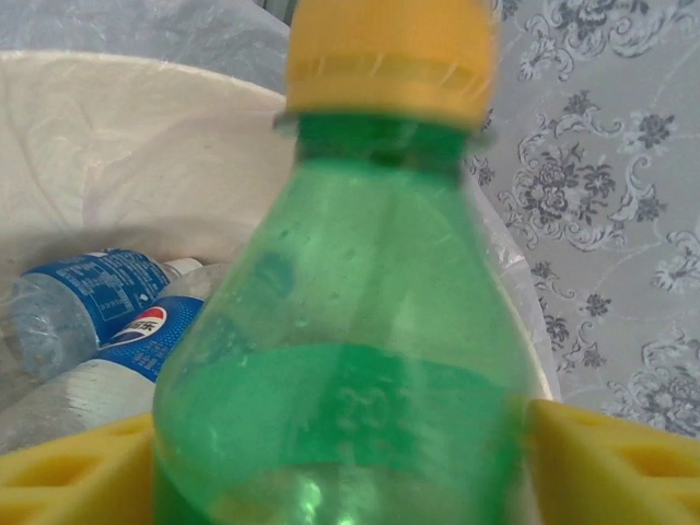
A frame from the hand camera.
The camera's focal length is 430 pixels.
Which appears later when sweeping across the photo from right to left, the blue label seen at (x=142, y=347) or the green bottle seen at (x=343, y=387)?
the blue label
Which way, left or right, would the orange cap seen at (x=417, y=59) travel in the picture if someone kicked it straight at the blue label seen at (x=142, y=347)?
left
